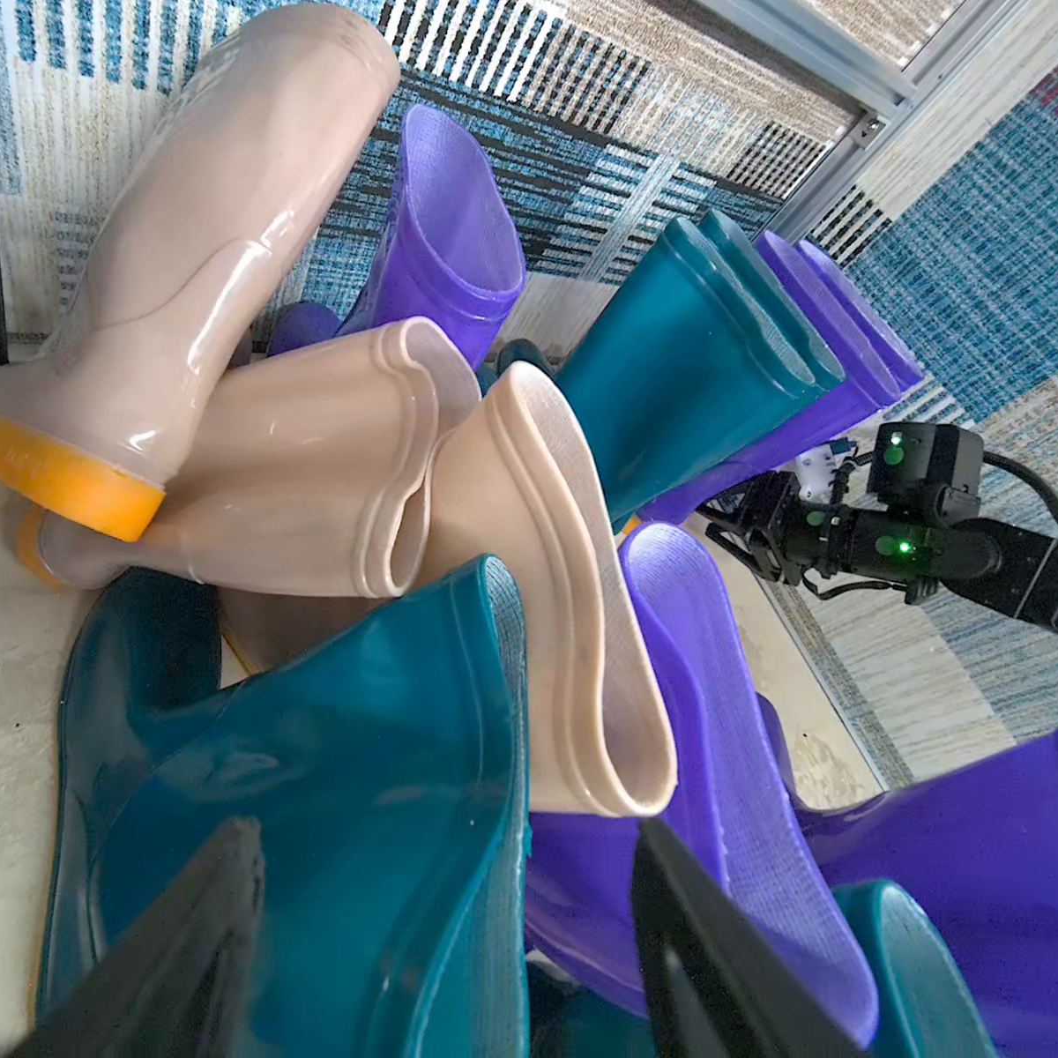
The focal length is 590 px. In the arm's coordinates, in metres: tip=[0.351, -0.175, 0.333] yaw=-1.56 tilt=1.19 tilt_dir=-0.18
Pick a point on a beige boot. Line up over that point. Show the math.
Beige boot: at (80, 420)
Spot straight below the gripper: (293, 925)
Offset right in the picture ≈ -0.119 m
Offset up in the picture ≈ 0.183 m
Picture right, in the arm's axes = (cos(yaw), sin(yaw)) = (cos(-1.56), sin(-1.56)) = (0.011, -1.000)
Picture up, in the arm's axes = (-sin(yaw), cos(yaw)) = (1.000, 0.011)
Move = offset right · picture right + offset up · picture up = -0.119 · (0.011, -1.000) + 0.183 · (1.000, 0.011) = (0.182, 0.121) m
Goal = tip + move = (0.351, -0.175) + (0.182, 0.121) = (0.533, -0.054) m
Distance to move = √(0.182² + 0.121²) = 0.219 m
Already lined up (within 0.02 m)? 0.219 ≥ 0.02, so no
